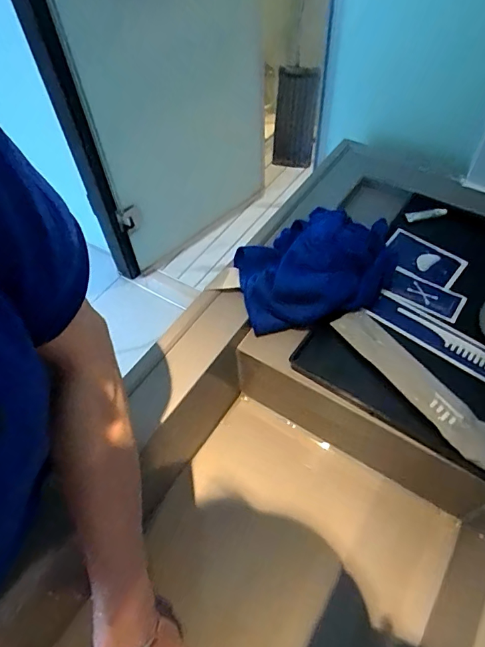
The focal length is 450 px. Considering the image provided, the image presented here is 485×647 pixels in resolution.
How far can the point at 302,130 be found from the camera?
189.6 centimetres

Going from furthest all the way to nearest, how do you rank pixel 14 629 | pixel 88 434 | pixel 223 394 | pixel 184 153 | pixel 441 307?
pixel 184 153 > pixel 223 394 > pixel 441 307 > pixel 14 629 > pixel 88 434

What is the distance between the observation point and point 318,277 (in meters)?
0.527

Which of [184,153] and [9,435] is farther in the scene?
[184,153]

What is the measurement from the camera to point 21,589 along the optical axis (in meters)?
0.377

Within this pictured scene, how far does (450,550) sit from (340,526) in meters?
0.120

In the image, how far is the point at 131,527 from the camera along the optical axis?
0.349 metres

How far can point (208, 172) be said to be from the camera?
1.782 meters

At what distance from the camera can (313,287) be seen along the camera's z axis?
0.528 metres

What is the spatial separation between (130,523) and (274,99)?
1887mm

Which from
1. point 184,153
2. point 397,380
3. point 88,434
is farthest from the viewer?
point 184,153

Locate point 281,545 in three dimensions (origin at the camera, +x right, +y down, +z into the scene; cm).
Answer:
(4.7, 26.5, 53.5)

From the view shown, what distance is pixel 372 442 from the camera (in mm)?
530

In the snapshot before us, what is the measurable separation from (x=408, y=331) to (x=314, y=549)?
0.281 metres

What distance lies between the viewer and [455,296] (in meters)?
0.560

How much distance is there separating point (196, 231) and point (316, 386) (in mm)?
1446

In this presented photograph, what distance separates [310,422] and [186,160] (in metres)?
1.404

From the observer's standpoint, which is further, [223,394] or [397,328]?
[223,394]

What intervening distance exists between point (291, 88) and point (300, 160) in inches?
11.05

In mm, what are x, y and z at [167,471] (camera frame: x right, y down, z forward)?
(-98, 193, 583)

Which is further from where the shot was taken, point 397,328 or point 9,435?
point 397,328

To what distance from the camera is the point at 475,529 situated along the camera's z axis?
0.497 meters

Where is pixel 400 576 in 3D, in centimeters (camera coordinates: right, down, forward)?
(17.3, 27.7, 49.1)
